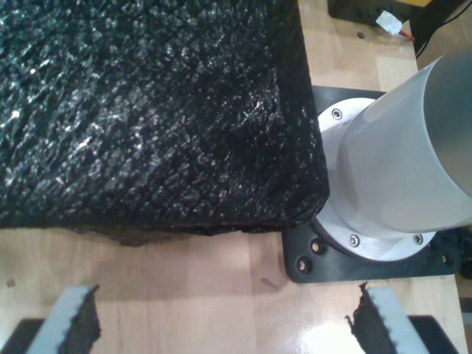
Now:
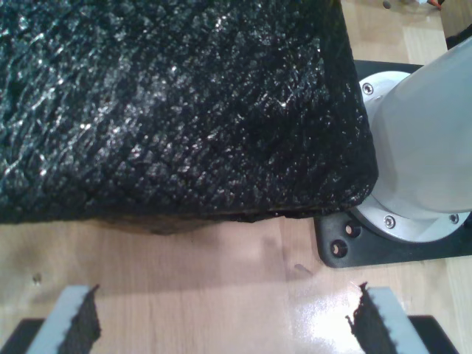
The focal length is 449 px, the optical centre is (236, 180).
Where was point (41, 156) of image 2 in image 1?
[7, 169]
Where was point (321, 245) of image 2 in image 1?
[288, 262]
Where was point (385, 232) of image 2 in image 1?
[349, 250]
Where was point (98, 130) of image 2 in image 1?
[61, 147]
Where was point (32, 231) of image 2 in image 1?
[9, 239]
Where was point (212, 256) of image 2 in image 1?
[181, 268]
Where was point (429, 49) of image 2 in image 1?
[401, 77]
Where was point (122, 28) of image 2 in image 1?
[90, 55]
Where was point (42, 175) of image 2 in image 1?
[7, 185]
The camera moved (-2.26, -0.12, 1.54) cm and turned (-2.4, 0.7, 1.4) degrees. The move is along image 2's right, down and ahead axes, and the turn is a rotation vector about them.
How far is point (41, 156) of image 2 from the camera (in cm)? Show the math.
In image 1: (7, 169)
Lens distortion: small
Without the rotation = (7, 169) rotated by (2.4, -0.7, -1.4) degrees = (-1, 156)
Shift in x = -1 - 41 = -42 px
Pixels from centre = -1 - 236 = -237 px
Depth = (focal length * move right - pixels from centre * move ahead) / shift = (449 * (-2.26) - (-237) * 1.54) / (-42) = (-1014.74 - (-364.98)) / (-42) = -649.76 / (-42) = 15.5 cm
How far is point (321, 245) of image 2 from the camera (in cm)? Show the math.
In image 1: (288, 262)
Lens distortion: small
Without the rotation = (288, 262) rotated by (2.4, -0.7, -1.4) degrees = (284, 241)
Shift in x = 284 - 321 = -37 px
Pixels from centre = 284 - 236 = 48 px
Depth = (focal length * move right - pixels from centre * move ahead) / shift = (449 * (-2.26) - 48 * 1.54) / (-37) = (-1014.74 - 73.92) / (-37) = -1088.66 / (-37) = 29.4 cm
